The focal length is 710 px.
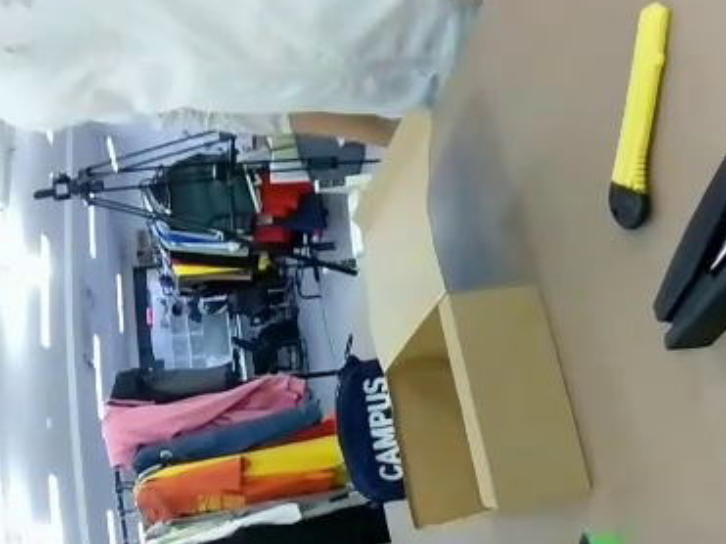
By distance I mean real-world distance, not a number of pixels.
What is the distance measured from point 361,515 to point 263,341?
501.0 cm

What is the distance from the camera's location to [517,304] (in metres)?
0.579

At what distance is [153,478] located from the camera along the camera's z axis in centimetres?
205.7

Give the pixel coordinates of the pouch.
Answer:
[372, 427]

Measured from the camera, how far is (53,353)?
585.9 centimetres

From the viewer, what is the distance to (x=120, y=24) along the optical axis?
2.218 ft

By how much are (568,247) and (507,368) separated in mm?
108

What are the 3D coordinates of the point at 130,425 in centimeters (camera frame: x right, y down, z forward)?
(-77.4, 49.6, 222.6)

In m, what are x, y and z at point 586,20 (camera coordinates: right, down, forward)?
(0.158, -0.184, 0.474)

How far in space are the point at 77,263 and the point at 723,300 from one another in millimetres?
7018

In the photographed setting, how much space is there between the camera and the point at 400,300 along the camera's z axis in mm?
706

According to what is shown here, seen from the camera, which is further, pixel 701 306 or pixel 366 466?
pixel 366 466

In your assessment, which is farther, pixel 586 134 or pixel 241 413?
pixel 241 413

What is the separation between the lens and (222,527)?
2033mm

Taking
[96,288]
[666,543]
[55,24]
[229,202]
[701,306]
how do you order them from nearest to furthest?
[701,306] < [666,543] < [55,24] < [229,202] < [96,288]

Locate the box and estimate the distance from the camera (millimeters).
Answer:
(513, 404), 543 millimeters

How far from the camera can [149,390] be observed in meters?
2.313

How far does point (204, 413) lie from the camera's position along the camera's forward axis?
2.250m

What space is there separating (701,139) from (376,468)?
71.1 centimetres

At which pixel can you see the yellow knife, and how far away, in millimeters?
[640, 112], 412 millimeters
